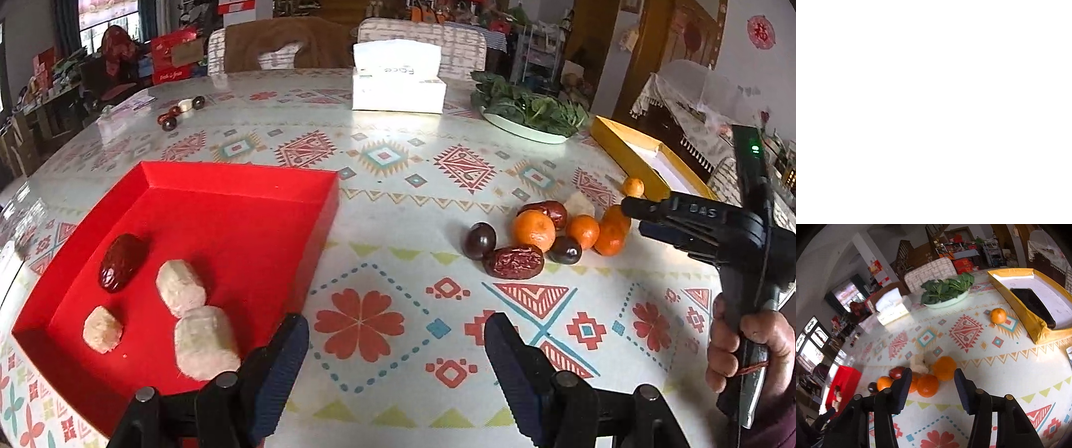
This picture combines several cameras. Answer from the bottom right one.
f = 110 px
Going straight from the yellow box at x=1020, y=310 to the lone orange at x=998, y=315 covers 5cm.
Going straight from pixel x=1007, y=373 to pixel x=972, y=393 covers 9cm.
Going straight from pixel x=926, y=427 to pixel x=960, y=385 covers 9cm.
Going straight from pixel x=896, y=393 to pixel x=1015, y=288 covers 34cm.
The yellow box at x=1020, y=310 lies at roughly 14cm from the camera.
